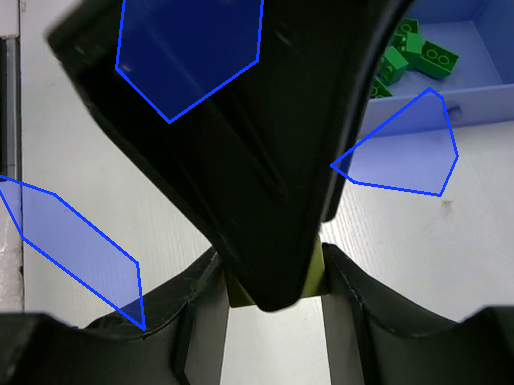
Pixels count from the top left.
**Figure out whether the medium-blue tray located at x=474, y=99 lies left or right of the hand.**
Right

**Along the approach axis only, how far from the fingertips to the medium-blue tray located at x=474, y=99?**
About 26.8 cm

